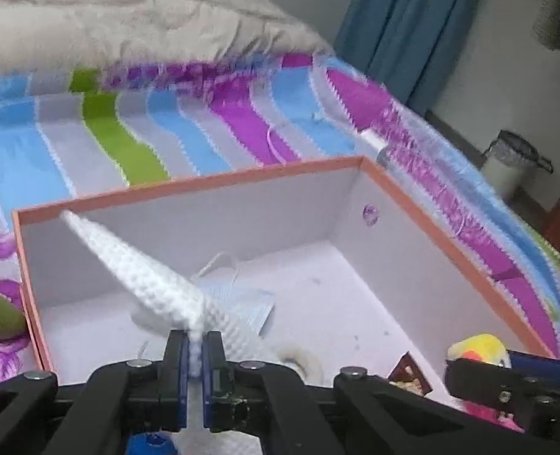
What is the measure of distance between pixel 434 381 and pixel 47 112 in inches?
21.21

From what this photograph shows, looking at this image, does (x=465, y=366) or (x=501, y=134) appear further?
(x=501, y=134)

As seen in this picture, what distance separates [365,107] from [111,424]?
0.742m

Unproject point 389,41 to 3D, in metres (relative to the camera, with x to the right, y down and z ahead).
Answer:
(0.590, -0.941, 2.201)

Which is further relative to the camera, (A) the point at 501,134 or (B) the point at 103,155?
(A) the point at 501,134

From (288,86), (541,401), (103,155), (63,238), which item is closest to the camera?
(541,401)

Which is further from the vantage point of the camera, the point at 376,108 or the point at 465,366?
the point at 376,108

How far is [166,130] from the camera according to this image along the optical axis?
581 mm

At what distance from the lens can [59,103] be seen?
20.40 inches

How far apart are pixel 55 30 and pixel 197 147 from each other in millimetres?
268

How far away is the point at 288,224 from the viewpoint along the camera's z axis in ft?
1.525

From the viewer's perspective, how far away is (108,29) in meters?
0.619

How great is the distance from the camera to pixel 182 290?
0.162 metres

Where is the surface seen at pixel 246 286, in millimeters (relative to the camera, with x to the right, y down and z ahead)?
(-32, 57, 442)

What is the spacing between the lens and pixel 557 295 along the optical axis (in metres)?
0.593

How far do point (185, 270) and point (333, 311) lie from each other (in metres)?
0.152

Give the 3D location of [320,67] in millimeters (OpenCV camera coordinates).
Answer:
(78, -276, 772)

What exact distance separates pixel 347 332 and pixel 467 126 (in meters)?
2.117

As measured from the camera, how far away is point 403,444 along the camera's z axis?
0.069 meters

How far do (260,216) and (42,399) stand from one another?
35.8 cm

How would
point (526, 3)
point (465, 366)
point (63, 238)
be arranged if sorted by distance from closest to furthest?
point (465, 366) → point (63, 238) → point (526, 3)

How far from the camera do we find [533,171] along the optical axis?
6.581ft

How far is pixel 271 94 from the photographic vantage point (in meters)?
0.719
